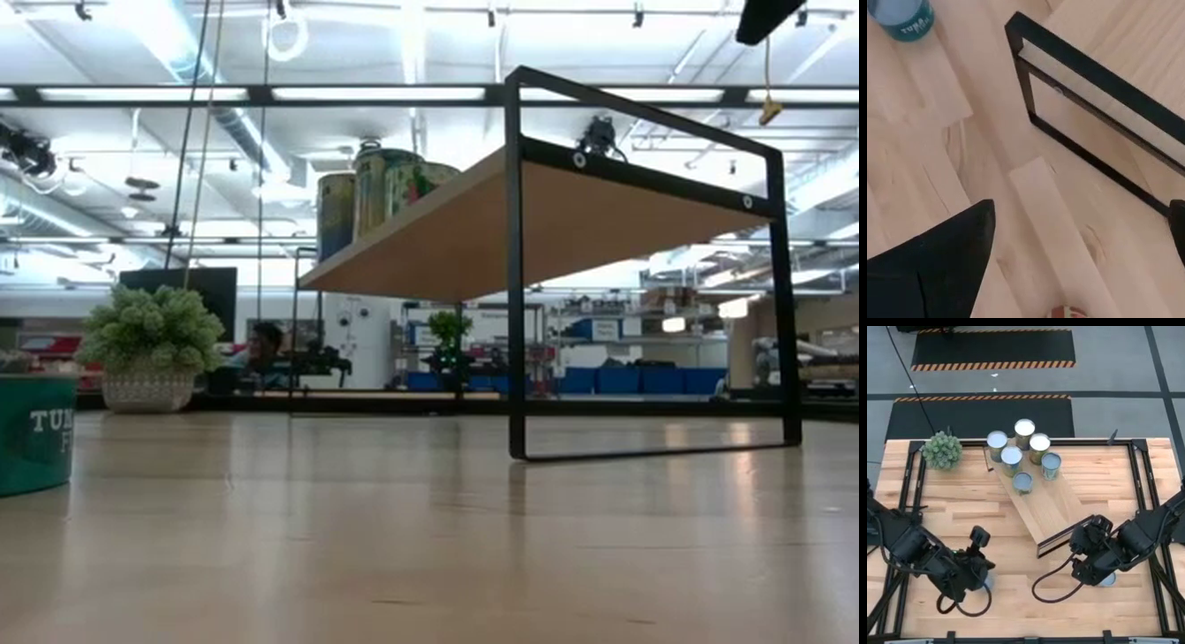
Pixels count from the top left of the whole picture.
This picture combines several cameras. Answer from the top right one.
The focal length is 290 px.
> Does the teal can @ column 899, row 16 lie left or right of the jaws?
Left.
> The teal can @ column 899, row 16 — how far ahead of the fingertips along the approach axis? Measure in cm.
25.4 centimetres.
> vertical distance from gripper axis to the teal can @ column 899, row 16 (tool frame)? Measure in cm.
9.5 centimetres up.
